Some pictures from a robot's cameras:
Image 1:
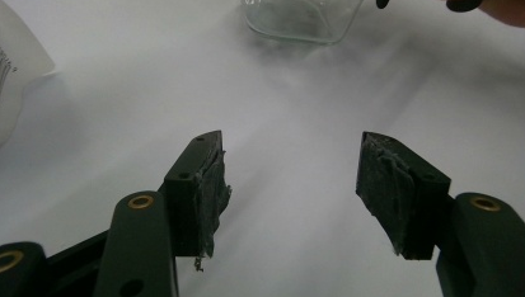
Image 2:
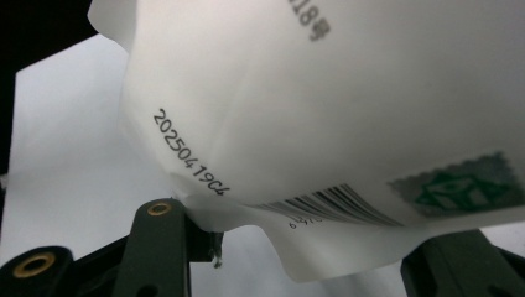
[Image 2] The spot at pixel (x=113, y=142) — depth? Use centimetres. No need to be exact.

19 centimeters

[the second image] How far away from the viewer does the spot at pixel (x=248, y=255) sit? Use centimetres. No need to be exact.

12 centimeters

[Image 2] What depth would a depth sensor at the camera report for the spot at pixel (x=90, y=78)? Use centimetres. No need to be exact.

26 centimeters

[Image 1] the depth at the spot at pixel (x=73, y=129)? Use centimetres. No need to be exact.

14 centimeters

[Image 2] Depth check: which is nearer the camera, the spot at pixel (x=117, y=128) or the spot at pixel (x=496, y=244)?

the spot at pixel (x=496, y=244)

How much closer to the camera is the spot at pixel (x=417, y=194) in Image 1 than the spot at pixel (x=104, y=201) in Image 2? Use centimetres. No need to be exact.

9 centimeters

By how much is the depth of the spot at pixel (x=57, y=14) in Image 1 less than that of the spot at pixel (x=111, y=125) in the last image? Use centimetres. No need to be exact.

4 centimeters

